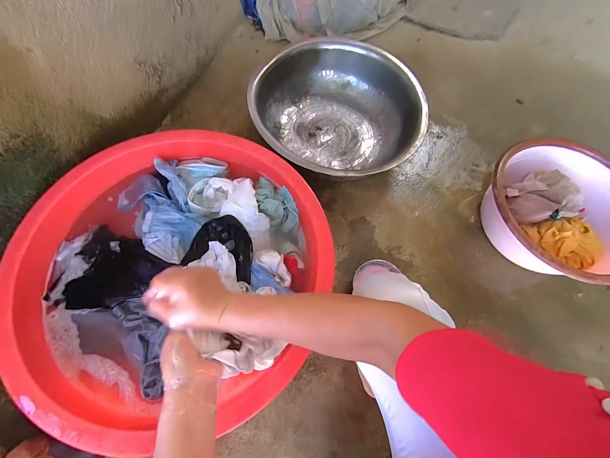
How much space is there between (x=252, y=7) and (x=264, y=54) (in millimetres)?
203

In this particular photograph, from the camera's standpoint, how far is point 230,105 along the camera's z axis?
36.19 inches

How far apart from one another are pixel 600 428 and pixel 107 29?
3.218 feet

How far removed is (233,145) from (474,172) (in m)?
0.76

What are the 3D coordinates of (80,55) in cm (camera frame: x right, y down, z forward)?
(-51.3, -39.6, 60.2)

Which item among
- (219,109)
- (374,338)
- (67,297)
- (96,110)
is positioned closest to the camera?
(374,338)

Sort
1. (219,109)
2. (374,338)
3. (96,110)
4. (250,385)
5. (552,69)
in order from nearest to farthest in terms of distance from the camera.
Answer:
1. (374,338)
2. (250,385)
3. (96,110)
4. (219,109)
5. (552,69)

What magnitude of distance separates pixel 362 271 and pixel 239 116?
0.66m

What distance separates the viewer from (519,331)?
0.71 m

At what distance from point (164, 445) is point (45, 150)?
0.69 m

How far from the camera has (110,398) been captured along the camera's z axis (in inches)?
19.68

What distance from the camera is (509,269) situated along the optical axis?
2.501 ft

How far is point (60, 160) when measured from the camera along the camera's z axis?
63.7 cm

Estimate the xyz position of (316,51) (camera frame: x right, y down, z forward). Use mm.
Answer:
(39, -596, 884)

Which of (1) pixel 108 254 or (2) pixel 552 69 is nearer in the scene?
(1) pixel 108 254

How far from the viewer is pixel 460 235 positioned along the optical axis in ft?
2.60

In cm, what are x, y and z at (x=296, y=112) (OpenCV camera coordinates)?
(-2.9, -41.3, 93.2)

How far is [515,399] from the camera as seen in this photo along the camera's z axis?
0.531 feet

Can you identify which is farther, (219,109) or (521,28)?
(521,28)

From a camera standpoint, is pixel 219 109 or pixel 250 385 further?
pixel 219 109

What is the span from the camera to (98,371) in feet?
1.71

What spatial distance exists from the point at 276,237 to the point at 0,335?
1.799 feet

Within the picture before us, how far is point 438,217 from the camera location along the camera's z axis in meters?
0.81
